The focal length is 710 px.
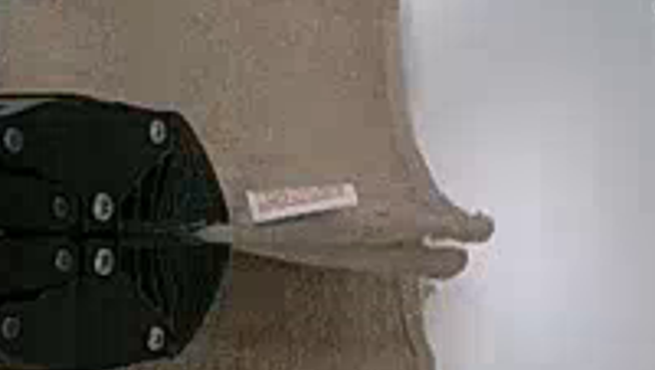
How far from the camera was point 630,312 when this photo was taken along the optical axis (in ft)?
1.157

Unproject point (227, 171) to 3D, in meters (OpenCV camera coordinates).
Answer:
(-0.039, -0.005, 0.302)

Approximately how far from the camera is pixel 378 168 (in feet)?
1.084

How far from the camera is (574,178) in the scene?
1.336 feet

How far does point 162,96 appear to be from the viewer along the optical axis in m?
0.317

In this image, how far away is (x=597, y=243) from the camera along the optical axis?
0.378 metres

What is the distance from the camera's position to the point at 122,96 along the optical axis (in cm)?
31.1

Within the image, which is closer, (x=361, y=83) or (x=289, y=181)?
(x=289, y=181)

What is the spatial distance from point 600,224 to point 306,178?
18.3 cm

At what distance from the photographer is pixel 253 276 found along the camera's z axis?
28.2 centimetres

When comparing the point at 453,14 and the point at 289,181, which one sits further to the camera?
the point at 453,14

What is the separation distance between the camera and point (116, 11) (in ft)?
1.109

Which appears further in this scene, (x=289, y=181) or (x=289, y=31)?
(x=289, y=31)

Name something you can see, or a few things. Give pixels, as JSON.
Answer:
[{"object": "pale label", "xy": [302, 201]}]

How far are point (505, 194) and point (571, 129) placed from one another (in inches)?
3.66

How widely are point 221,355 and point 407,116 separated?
6.17 inches

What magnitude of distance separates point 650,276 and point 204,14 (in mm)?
271

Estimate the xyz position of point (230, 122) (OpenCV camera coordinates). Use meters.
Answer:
(-0.039, -0.026, 0.320)
